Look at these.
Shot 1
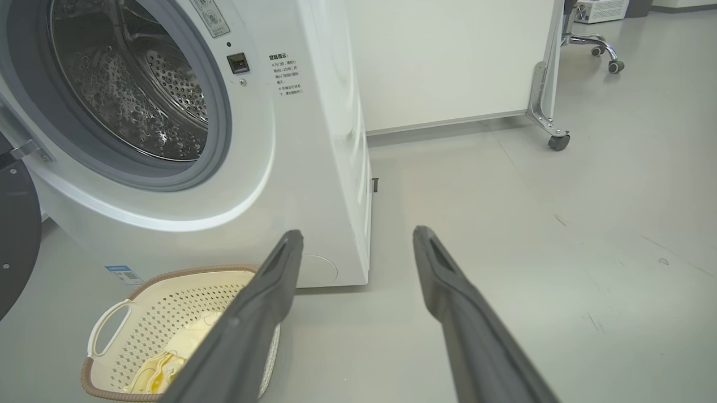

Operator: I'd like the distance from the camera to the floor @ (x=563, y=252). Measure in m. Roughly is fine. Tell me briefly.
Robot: 0.58 meters.
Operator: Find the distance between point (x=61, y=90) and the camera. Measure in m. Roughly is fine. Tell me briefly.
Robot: Estimated at 0.41 meters.
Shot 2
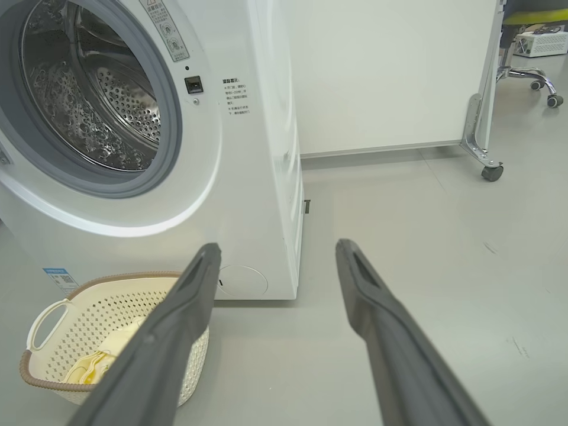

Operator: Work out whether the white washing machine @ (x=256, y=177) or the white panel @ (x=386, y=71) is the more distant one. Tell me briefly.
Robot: The white panel, by depth.
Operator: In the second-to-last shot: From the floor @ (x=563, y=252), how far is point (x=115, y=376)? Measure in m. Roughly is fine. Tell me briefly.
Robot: 0.84 meters
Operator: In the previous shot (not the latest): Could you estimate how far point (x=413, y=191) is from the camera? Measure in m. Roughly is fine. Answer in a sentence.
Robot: It's 0.83 meters away.
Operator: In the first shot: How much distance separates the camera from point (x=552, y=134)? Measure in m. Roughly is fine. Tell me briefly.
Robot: Estimated at 0.85 meters.
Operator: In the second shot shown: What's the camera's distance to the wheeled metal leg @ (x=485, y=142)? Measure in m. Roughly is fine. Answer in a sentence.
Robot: It's about 1.04 meters away.
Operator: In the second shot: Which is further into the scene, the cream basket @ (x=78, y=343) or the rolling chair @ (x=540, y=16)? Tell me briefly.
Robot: Farther: the rolling chair
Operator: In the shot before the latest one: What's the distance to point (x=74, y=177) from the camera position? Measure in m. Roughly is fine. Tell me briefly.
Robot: 0.46 meters.
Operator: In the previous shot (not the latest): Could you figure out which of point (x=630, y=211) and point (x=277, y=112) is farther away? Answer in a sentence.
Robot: Point (x=630, y=211) is more distant.
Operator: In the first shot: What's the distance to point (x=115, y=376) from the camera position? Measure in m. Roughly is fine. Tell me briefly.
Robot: Estimated at 0.44 meters.
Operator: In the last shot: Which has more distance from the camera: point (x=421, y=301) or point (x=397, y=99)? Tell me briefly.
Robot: point (x=397, y=99)
